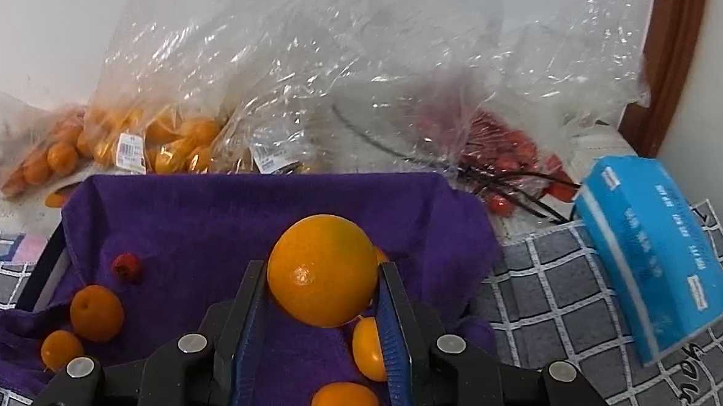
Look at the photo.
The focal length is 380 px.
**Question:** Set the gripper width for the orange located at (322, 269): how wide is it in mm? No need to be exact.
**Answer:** I'd say 32mm.

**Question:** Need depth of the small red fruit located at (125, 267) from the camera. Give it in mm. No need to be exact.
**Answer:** Depth: 253mm.

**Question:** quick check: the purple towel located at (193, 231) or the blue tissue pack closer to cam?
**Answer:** That's the blue tissue pack.

